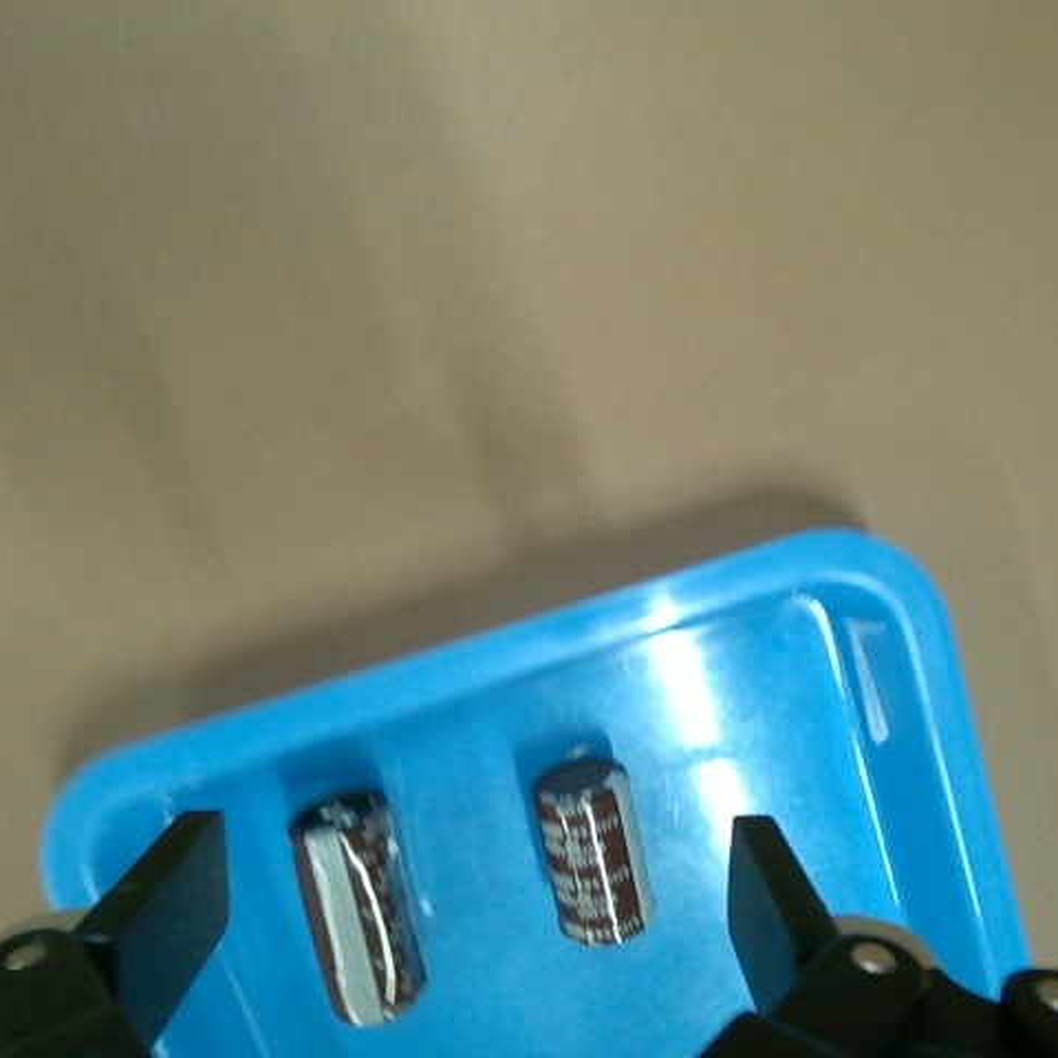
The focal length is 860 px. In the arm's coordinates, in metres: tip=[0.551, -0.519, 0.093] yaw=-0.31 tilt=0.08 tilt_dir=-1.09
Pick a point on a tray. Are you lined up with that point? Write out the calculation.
Tray: pixel (746, 662)
Going straight down, the gripper lands at: (479, 693)
Error right in the picture ≈ 0.083 m
Error up in the picture ≈ 0.008 m
Picture right, in the arm's axes = (cos(yaw), sin(yaw)) = (cos(-0.31), sin(-0.31)) = (0.952, -0.305)
Picture up, in the arm's axes = (-sin(yaw), cos(yaw)) = (0.305, 0.952)
Move = error right × picture right + error up × picture up = 0.083 × (0.952, -0.305) + 0.008 × (0.305, 0.952) = (0.081, -0.018) m
New position = tip + move = (0.551, -0.519) + (0.081, -0.018) = (0.632, -0.537) m
Distance to move = √(0.081² + (-0.018)²) = 0.083 m
Lined up (within 0.02 m)? 0.083 ≥ 0.02, so no
